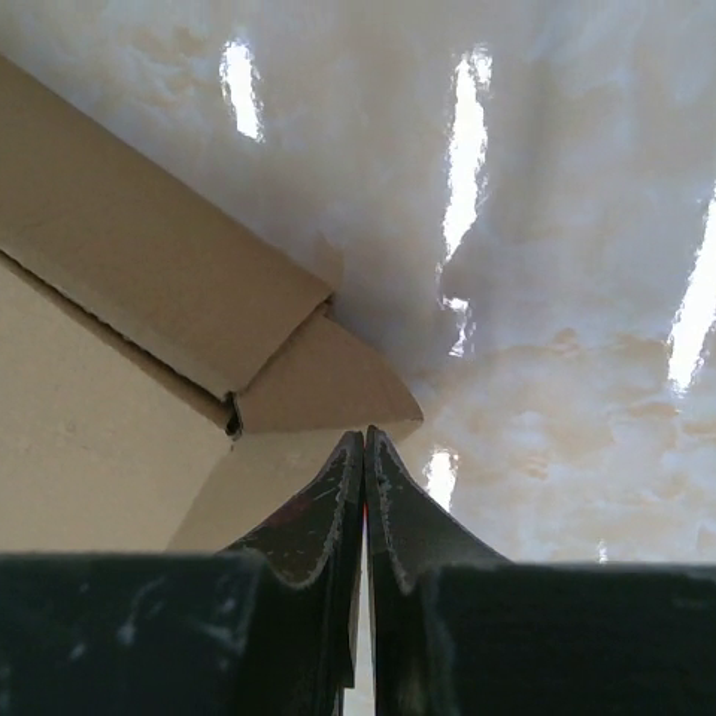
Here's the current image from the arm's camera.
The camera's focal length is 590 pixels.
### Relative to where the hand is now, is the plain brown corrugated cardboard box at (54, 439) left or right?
left

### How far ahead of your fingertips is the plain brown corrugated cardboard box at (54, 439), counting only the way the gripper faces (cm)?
0.7

